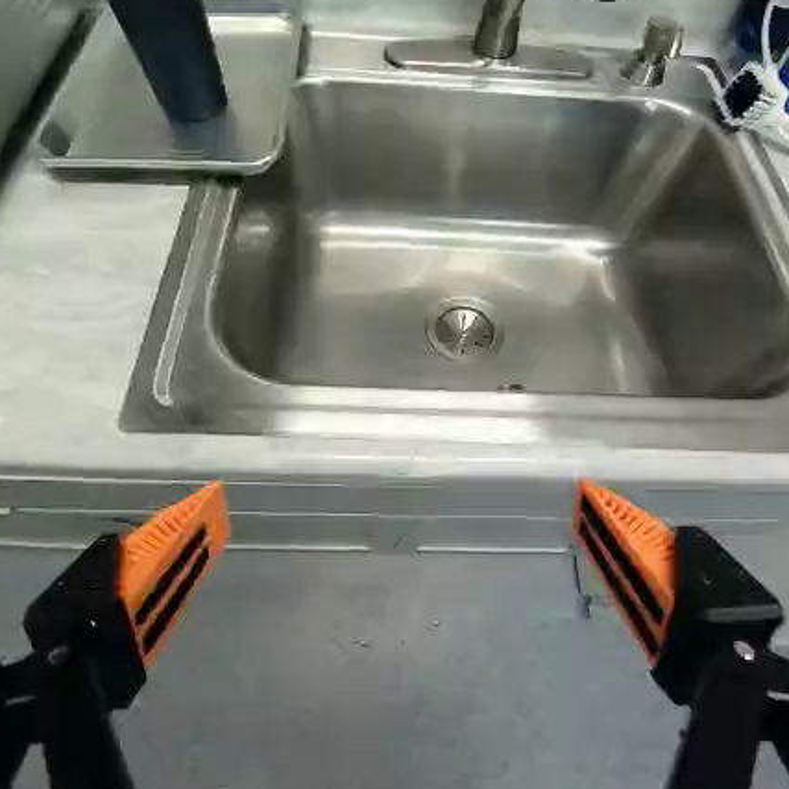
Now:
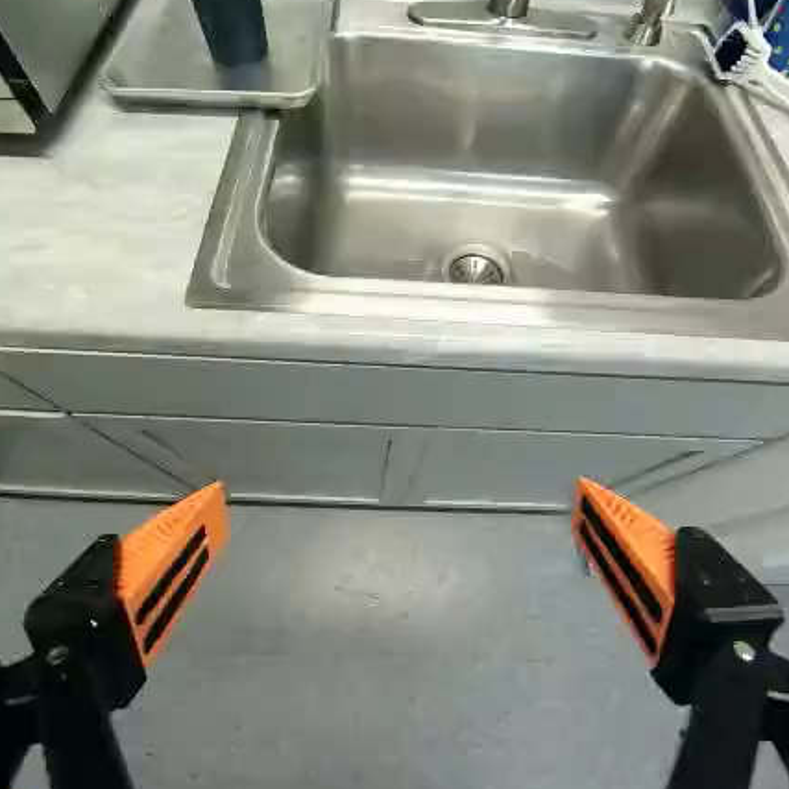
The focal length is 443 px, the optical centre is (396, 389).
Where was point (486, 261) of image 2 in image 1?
[476, 314]
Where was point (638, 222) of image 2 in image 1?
[639, 272]
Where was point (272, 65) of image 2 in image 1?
[230, 121]
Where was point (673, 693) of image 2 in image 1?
on the gripper
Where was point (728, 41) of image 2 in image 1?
[740, 83]
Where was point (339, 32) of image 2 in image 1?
[307, 78]
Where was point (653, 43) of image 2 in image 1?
[655, 83]
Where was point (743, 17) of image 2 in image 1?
[755, 52]
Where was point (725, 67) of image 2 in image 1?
[736, 112]
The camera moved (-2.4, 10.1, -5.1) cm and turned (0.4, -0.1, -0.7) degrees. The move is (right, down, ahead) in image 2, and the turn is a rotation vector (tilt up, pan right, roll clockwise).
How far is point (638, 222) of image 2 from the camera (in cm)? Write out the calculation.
Match in image 1: (639, 272)
Lens distortion: small
Without the rotation = (639, 272) rotated by (-0.4, 0.1, 0.7) degrees = (641, 278)
Parallax in y = 278 - 222 = 56 px
Pixels from centre = 278 - 389 = -111 px
Depth = (focal length * move down - pixels from centre * move ahead) / parallax = (443 * 10.1 - (-111) * (-5.1)) / 56 = (4474.3 - 566.1) / 56 = 3908.2 / 56 = 69.8 cm
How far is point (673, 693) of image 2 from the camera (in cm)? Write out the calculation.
Match in image 1: it moves with the camera, so can't triangulate
Depth ≈ 11.7 cm
